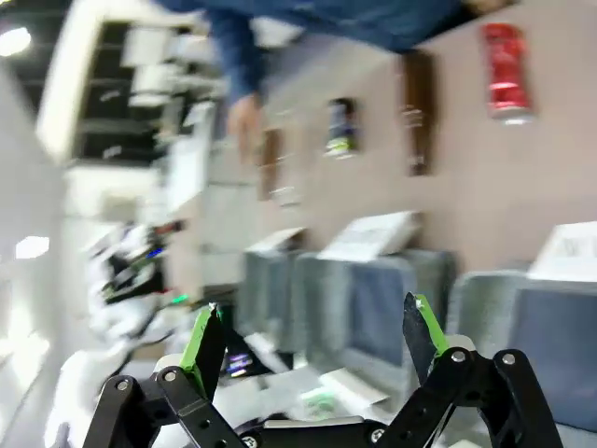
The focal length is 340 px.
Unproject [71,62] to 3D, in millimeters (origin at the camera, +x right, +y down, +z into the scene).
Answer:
(-2966, -2211, 3368)

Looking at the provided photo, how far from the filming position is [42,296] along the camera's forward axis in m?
3.63

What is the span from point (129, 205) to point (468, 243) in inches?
231.23

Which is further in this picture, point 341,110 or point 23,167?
point 23,167

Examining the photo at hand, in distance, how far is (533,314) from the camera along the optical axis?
0.32 metres

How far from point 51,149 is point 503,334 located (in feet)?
17.29

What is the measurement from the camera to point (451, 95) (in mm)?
437

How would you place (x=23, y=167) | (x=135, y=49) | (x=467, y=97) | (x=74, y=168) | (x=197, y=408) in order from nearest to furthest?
(x=197, y=408)
(x=467, y=97)
(x=23, y=167)
(x=135, y=49)
(x=74, y=168)

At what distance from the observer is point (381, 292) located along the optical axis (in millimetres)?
556

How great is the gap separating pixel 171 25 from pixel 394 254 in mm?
4859

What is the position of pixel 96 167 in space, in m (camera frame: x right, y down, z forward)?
(-3.453, -1.087, 5.090)

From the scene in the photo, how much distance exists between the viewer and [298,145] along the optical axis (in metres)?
0.84

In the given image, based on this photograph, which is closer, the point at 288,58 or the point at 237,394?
the point at 237,394

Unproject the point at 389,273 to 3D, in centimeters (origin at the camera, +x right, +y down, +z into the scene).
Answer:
(15.0, 6.9, 54.2)

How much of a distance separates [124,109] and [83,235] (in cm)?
217.8

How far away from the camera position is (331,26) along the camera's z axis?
530 millimetres

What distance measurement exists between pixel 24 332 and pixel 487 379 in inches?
167.94

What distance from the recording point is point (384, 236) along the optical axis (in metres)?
0.46

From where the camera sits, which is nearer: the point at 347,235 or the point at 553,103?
the point at 553,103

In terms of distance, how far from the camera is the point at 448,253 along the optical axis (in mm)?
441

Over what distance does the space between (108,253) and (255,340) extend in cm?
41.6

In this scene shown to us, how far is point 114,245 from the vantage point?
29.47 inches

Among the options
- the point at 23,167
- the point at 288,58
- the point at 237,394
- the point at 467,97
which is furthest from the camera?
the point at 23,167
